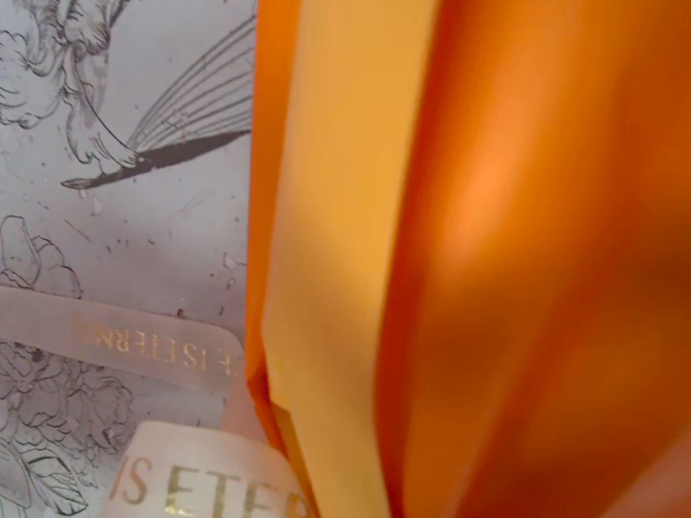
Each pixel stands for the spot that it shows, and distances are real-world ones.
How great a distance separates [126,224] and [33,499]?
0.468 ft

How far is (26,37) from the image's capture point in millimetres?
235

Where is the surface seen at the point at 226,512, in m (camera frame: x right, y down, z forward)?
(-0.024, 0.048, 0.099)

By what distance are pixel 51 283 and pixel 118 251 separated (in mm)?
46

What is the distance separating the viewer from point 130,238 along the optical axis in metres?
0.208

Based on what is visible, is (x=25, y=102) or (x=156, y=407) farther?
(x=25, y=102)

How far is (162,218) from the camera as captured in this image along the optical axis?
20.0 centimetres

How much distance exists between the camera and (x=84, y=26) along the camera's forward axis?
218 millimetres

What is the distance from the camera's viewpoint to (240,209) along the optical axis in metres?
0.184

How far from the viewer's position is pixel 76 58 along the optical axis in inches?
8.70

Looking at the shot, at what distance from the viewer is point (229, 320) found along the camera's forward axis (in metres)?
0.186

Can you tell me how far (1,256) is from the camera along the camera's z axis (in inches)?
9.71

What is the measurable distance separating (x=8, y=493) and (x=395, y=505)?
25.6 cm

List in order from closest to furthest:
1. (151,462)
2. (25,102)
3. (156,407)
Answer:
1. (151,462)
2. (156,407)
3. (25,102)

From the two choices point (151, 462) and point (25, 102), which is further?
point (25, 102)

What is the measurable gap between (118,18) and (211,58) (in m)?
0.050

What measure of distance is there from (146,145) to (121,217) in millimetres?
29

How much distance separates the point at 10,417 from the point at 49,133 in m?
0.131

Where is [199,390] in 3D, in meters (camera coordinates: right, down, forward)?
(-0.056, 0.047, 0.192)

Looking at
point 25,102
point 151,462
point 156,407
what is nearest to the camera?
point 151,462

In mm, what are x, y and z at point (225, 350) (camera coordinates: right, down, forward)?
(-44, 32, 187)

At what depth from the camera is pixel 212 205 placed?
0.622ft
